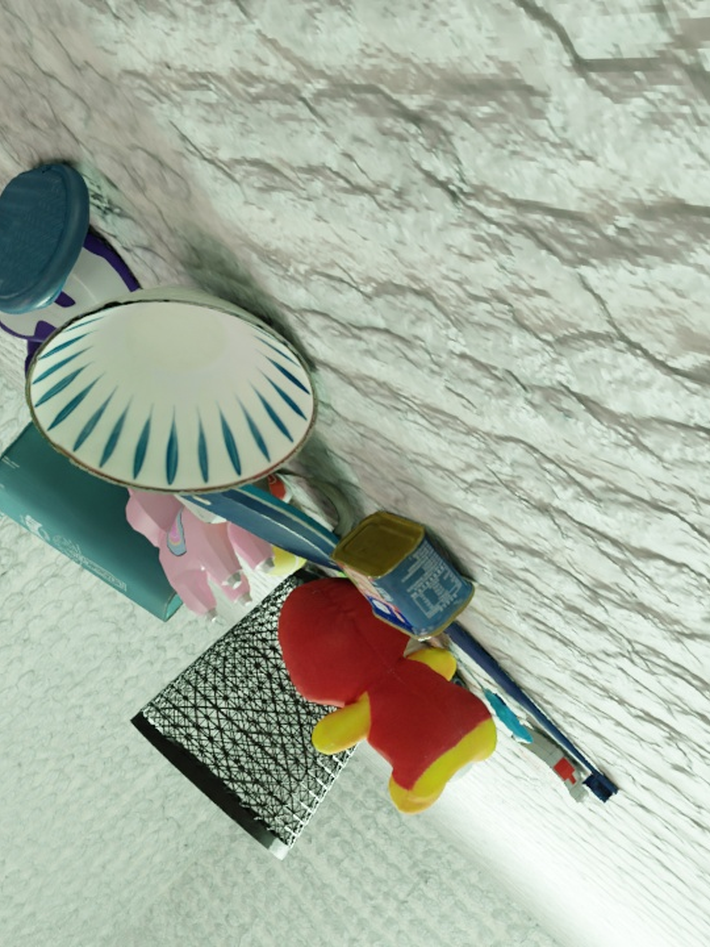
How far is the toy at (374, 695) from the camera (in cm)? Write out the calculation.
Endpoints: (283, 602), (491, 755)
Real span ~ 22.0 cm
Apparent span = sqrt((491 - 283)**2 + (755 - 602)**2) = 258 px
Focal length ~ 1210 px
Distance = focal length * real span / apparent span = 1210 * 22.0 / 258 = 103.2 cm
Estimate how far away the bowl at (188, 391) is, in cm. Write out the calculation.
Endpoints: (25, 395), (315, 395)
Real span ~ 18.1 cm
Apparent span = 315 - 25 = 290 px
Distance = focal length * real span / apparent span = 1210 * 18.1 / 290 = 75.5 cm
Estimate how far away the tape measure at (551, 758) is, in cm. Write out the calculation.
Endpoints: (524, 726), (588, 791)
Real span ~ 7.7 cm
Apparent span = sqrt((588 - 524)**2 + (791 - 726)**2) = 91 px
Distance = focal length * real span / apparent span = 1210 * 7.7 / 91 = 102.4 cm
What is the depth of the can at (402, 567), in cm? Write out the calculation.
Endpoints: (361, 520), (447, 627)
Real span ~ 9.3 cm
Apparent span = sqrt((447 - 361)**2 + (627 - 520)**2) = 137 px
Distance = focal length * real span / apparent span = 1210 * 9.3 / 137 = 82.1 cm
